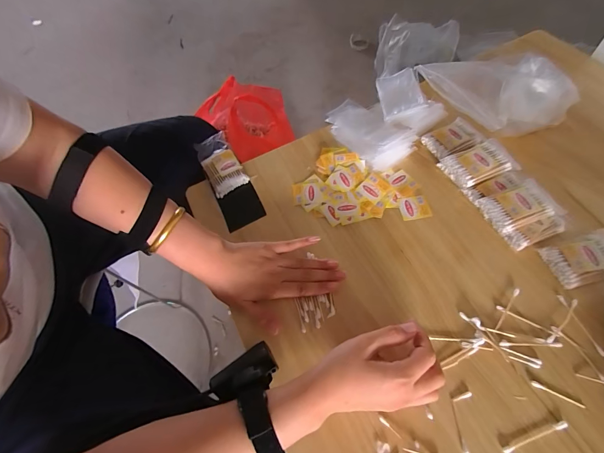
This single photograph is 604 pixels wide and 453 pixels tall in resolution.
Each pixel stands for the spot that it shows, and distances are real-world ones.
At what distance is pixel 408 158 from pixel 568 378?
35.0 cm

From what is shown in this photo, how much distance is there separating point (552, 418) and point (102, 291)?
645mm

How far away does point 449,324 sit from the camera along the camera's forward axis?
0.393 metres

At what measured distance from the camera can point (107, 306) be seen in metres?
0.538

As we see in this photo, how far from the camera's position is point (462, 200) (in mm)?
480

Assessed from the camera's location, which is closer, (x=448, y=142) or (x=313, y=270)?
(x=313, y=270)

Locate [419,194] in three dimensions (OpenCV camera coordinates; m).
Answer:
(0.181, -0.050, 0.493)

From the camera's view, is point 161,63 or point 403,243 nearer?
point 403,243

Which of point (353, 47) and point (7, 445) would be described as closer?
point (7, 445)

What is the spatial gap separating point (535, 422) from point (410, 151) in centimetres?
38.2

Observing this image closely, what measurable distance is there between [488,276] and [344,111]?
1.162 feet

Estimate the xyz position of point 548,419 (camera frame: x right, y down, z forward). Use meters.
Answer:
(0.260, 0.203, 0.337)

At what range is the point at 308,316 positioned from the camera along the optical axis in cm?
41.4

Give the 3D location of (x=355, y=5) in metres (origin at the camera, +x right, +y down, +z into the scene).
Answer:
(0.292, -1.204, 1.741)

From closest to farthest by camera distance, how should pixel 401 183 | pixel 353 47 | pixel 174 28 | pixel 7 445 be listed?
pixel 7 445 < pixel 401 183 < pixel 353 47 < pixel 174 28

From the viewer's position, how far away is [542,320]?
0.385m

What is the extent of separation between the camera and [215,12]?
1.798 meters

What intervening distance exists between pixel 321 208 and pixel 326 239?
2.18 inches

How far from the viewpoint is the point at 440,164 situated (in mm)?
504

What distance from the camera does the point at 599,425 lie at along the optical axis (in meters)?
0.330

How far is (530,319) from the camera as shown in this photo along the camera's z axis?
38.7 cm

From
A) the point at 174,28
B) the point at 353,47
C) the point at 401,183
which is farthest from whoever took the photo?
the point at 174,28

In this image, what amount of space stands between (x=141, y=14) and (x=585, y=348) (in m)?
2.398
